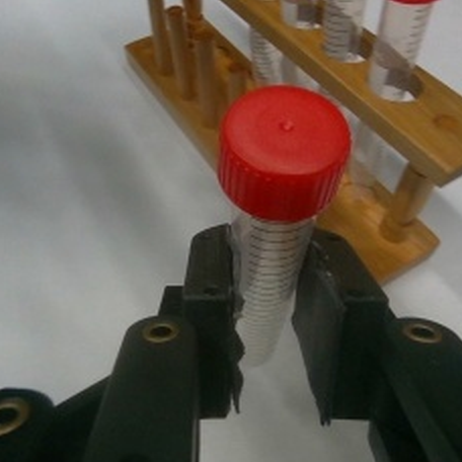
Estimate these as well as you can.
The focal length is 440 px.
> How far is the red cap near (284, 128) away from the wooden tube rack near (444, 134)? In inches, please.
5.1 in
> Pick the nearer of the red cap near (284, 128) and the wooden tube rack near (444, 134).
the red cap
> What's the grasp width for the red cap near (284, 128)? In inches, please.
0.6 in
